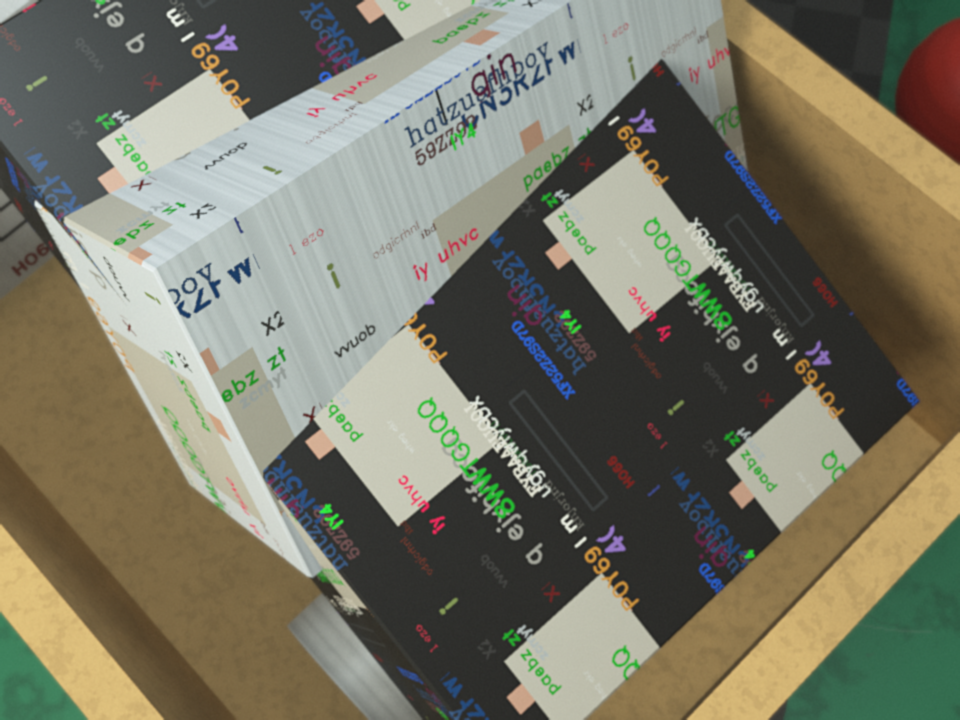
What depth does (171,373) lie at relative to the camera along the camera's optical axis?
0.292 m

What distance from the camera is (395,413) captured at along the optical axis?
11.76 inches

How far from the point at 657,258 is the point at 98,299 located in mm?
138

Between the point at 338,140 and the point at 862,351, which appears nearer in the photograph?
the point at 338,140

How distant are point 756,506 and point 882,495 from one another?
12.8cm

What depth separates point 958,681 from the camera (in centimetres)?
41.1

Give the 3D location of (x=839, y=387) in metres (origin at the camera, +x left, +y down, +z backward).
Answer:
(-0.094, 0.007, -0.332)

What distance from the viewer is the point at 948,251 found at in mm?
351

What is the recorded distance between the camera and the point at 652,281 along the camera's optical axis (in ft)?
1.056

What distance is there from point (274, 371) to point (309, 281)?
0.071 ft

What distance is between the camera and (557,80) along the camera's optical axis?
0.310m

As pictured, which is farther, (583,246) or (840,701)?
(840,701)

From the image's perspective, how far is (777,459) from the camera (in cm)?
32.4

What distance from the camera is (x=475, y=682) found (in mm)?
295

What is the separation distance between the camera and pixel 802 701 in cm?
41.1

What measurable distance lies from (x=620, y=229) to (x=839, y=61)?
0.719ft

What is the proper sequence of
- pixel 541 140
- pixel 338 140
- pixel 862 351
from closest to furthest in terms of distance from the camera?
pixel 338 140 → pixel 541 140 → pixel 862 351

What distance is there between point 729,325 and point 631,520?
0.057 meters

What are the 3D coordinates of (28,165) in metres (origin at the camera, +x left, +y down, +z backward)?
(0.101, -0.044, -0.284)

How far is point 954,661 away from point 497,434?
0.663 feet

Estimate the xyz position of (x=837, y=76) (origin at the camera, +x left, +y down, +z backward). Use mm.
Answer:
(-100, -79, -354)

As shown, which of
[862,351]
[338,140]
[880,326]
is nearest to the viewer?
[338,140]

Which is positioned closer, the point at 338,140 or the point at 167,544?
the point at 338,140
